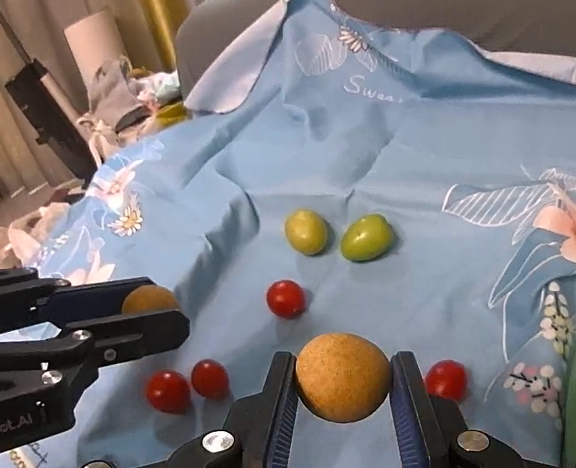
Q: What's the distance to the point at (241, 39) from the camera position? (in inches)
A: About 25 in
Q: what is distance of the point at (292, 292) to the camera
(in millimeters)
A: About 303 mm
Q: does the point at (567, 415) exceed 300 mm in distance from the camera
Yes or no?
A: No
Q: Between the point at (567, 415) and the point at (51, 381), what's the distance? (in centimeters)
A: About 19 cm
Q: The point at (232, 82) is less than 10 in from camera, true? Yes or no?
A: No
